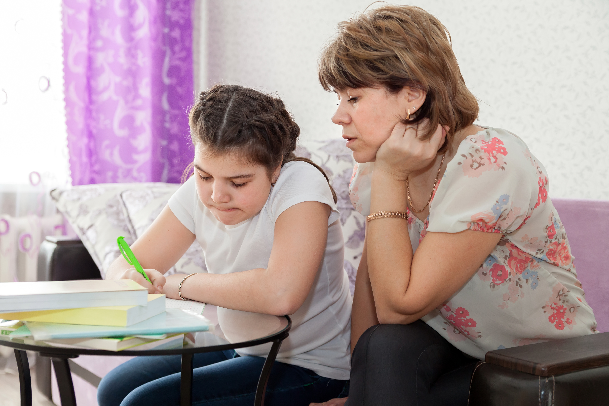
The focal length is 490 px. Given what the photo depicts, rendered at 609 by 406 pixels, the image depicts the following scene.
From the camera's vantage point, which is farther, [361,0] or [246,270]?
[361,0]

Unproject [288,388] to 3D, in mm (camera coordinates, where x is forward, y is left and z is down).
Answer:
(983, 31, 374)

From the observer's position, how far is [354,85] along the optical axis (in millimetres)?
960

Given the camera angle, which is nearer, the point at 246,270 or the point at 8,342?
the point at 8,342

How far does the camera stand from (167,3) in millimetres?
2670

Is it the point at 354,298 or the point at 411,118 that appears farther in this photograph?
the point at 354,298

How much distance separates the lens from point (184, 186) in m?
1.23

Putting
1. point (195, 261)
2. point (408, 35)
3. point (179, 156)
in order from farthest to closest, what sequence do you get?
1. point (179, 156)
2. point (195, 261)
3. point (408, 35)

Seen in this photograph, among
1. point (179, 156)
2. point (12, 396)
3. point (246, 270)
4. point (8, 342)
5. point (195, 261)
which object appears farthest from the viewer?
point (179, 156)

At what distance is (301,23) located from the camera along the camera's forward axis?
239 cm

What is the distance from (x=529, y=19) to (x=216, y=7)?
6.23 feet

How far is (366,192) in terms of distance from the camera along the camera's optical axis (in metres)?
1.15

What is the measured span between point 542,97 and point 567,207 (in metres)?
0.43

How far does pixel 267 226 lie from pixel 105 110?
5.56 ft

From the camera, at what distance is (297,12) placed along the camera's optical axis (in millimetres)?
2404

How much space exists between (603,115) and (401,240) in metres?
0.91

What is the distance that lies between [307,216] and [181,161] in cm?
192

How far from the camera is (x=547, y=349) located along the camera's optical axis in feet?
2.33

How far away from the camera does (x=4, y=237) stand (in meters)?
2.17

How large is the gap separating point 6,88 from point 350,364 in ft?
6.38

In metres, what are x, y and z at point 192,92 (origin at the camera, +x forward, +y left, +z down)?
(2.85, 0.65, -0.64)

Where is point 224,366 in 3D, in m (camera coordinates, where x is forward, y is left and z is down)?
(0.98, 0.16, 0.33)

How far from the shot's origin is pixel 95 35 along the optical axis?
2.39 m
